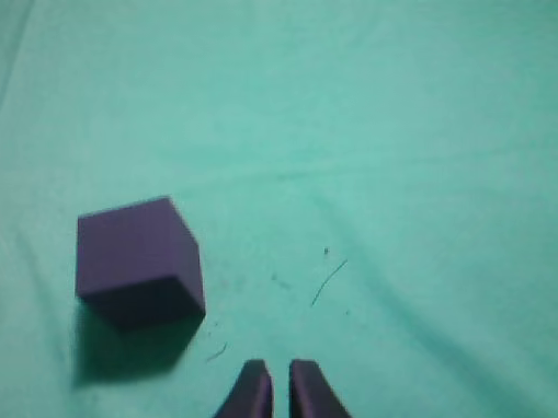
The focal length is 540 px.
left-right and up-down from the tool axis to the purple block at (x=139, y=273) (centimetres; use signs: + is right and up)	(-6.6, -5.5)
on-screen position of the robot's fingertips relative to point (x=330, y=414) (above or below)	above
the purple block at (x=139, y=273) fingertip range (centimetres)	17.0
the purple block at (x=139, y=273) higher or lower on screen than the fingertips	higher
